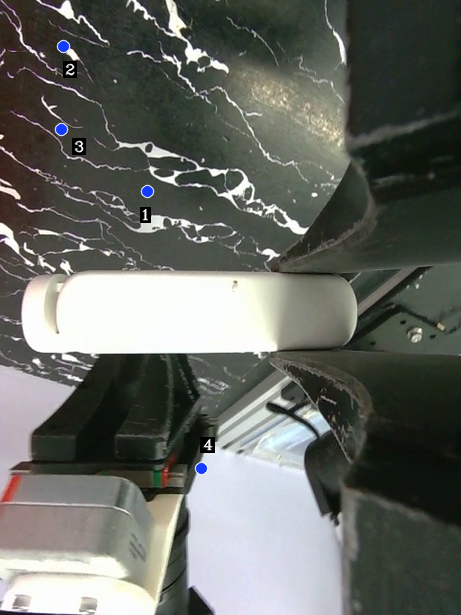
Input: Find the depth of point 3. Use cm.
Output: 25.1
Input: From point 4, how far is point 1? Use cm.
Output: 47.1
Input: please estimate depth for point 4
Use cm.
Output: 60.0
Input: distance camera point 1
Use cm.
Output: 28.3
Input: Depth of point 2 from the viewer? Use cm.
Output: 21.5
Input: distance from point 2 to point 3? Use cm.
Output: 5.1
